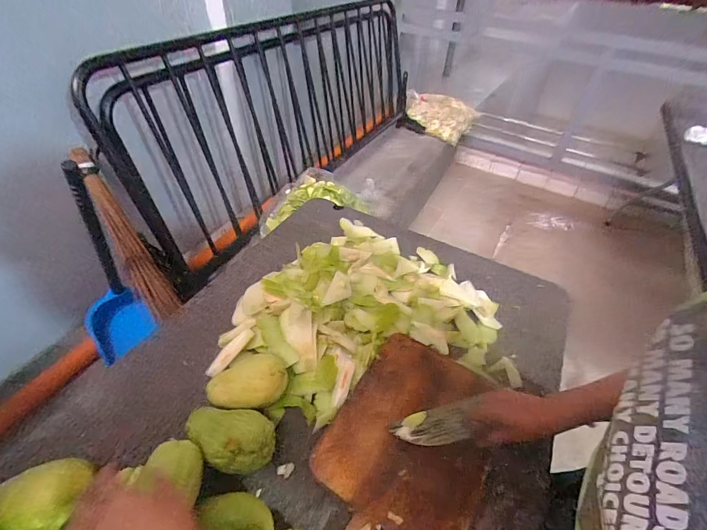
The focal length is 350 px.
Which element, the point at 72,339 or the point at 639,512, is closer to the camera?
the point at 639,512

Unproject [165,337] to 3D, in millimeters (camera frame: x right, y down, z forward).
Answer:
(-361, 139, 669)

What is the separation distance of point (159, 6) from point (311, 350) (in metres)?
1.099

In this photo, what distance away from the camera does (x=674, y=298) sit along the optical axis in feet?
5.959

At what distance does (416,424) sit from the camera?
549mm

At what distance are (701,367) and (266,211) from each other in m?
1.367

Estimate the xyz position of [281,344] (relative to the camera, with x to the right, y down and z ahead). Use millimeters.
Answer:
(-132, 147, 639)

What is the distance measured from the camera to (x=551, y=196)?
245.3 centimetres

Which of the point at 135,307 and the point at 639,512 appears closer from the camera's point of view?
the point at 639,512

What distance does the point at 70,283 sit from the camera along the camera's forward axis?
1.071m

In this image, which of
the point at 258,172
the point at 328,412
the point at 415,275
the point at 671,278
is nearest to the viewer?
the point at 328,412

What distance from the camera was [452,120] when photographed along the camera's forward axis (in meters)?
2.344

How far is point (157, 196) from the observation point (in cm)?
120.6

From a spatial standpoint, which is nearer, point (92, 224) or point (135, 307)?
point (92, 224)

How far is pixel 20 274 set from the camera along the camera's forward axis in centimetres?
98.9

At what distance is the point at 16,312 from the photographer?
99.8cm

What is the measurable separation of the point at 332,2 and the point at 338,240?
39.92 inches

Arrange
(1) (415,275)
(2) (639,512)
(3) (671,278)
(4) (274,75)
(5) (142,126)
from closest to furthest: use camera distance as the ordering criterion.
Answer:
(2) (639,512), (1) (415,275), (5) (142,126), (4) (274,75), (3) (671,278)

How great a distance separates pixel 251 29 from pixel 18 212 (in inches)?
33.96

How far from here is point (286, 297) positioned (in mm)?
688

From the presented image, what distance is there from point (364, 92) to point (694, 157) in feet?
4.951

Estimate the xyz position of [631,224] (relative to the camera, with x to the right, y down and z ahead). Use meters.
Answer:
(1.793, -0.265, 2.244)

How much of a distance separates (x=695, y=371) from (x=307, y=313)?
0.536 meters
